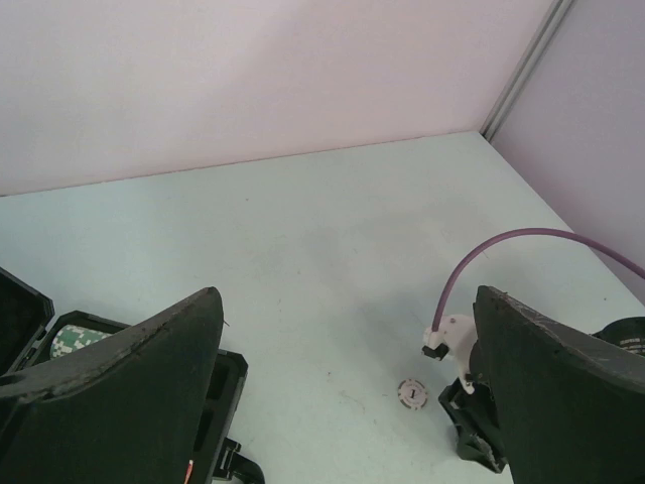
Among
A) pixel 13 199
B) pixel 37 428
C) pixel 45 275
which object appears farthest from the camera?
pixel 13 199

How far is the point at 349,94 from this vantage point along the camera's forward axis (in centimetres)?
76.8

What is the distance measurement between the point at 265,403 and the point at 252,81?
46.3 centimetres

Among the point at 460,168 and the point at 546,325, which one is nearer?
the point at 546,325

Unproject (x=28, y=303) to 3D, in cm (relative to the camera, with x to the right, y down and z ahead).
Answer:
(-30.7, 6.4, 47.3)

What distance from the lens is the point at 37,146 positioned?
23.91 inches

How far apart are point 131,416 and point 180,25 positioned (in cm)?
58.2

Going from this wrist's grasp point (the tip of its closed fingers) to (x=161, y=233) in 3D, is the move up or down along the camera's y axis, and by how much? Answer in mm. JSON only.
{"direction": "up", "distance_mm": 31}

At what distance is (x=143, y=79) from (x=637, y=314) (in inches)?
35.05

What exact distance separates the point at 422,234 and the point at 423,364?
248 millimetres

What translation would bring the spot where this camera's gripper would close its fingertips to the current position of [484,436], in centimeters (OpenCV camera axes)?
(15.9, 18.3, 28.6)

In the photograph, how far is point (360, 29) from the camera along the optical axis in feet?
2.22

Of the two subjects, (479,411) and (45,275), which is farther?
(45,275)

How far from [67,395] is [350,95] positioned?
75.8 cm

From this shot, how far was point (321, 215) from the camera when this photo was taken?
0.74 metres

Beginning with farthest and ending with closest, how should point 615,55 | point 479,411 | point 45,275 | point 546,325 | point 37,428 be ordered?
point 615,55
point 45,275
point 479,411
point 546,325
point 37,428

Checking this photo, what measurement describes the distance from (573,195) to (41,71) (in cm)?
93.6

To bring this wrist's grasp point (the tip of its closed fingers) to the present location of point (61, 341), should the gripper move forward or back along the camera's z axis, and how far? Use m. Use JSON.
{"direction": "forward", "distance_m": 0.304}

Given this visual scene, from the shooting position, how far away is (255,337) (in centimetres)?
57.1

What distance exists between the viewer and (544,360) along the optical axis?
0.301 feet

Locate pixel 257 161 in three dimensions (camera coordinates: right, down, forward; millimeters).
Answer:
(-115, -144, 786)

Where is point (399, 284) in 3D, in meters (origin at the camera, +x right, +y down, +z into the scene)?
(0.122, 0.067, 0.673)

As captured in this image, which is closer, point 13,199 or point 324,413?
point 324,413

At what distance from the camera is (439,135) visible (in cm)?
96.7

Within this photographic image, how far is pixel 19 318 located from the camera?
0.47 meters

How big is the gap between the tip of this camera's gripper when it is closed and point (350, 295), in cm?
49.6

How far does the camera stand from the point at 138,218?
0.66 meters
